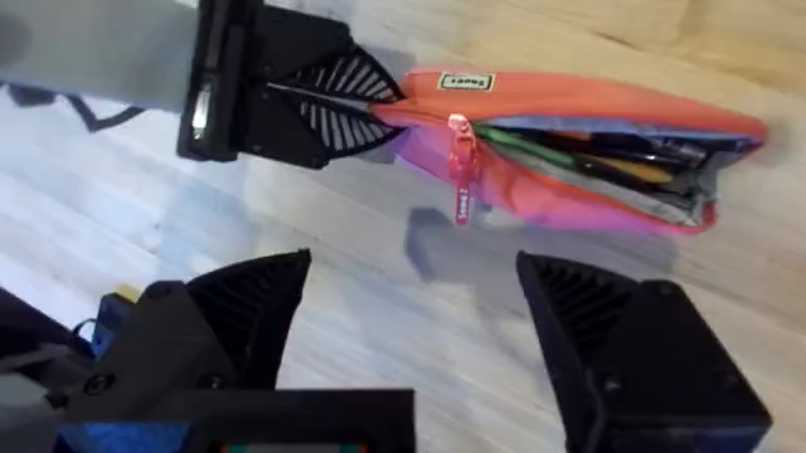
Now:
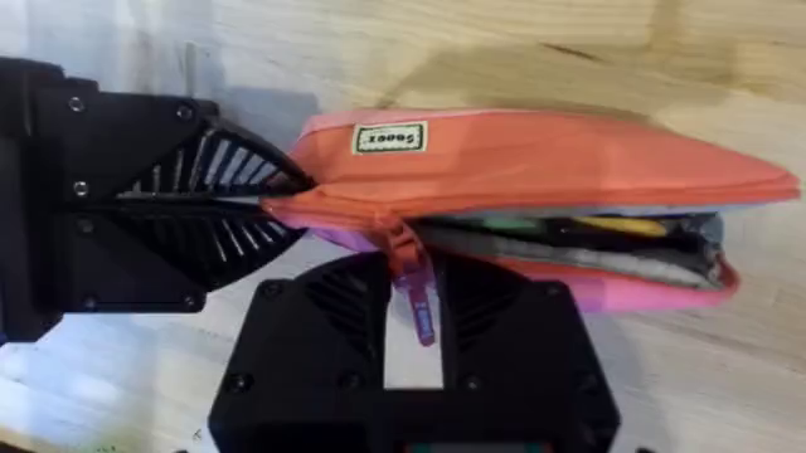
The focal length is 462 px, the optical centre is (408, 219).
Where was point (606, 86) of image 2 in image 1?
[640, 68]
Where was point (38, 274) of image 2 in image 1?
[235, 114]
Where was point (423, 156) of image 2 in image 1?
[489, 93]
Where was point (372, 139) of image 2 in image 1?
[453, 81]
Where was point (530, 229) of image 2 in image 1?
[562, 160]
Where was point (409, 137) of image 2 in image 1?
[481, 82]
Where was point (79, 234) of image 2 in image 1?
[260, 100]
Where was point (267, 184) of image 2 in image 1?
[377, 96]
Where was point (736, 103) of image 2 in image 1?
[745, 91]
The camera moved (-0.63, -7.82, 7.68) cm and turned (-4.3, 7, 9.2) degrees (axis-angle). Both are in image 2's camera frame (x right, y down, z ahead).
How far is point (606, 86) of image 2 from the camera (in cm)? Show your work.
Same point in image 1: (640, 68)
Lens distortion: small
Without the rotation = (640, 68) rotated by (4.3, -7, -9.2) degrees = (550, 7)
Disparity in y = 7 − 86 = -79 px
Pixels from centre = 7 − 219 = -212 px
Depth = (focal length × move down − pixels from centre × move ahead) ÷ disparity = (462 × (-7.82) − (-212) × 7.68) ÷ (-79) = (-3612.84 − (-1628.16)) ÷ (-79) = -1984.68 ÷ (-79) = 25.1 cm
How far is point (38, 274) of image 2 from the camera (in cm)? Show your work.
Same point in image 1: (235, 114)
Lens distortion: small
Without the rotation = (235, 114) rotated by (4.3, -7, -9.2) degrees = (144, 106)
Disparity in y = 106 − 274 = -168 px
Pixels from centre = 106 − 219 = -113 px
Depth = (focal length × move down − pixels from centre × move ahead) ÷ disparity = (462 × (-7.82) − (-113) × 7.68) ÷ (-168) = (-3612.84 − (-867.84)) ÷ (-168) = -2745 ÷ (-168) = 16.3 cm
